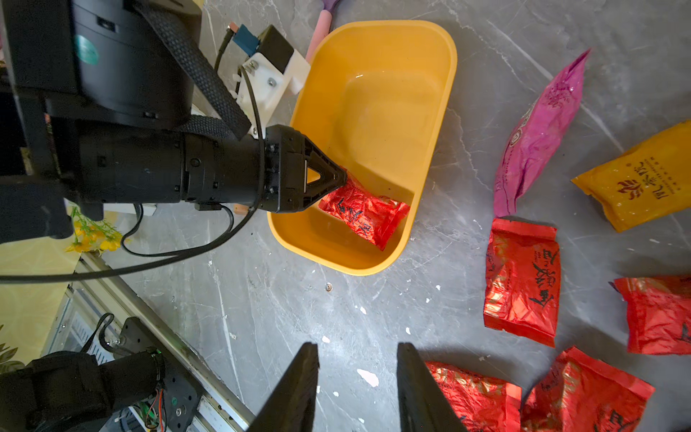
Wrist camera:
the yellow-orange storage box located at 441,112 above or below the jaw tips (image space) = Above
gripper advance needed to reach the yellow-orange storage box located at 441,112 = 17.5 centimeters
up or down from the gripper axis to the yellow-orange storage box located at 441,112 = Up
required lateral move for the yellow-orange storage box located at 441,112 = Right
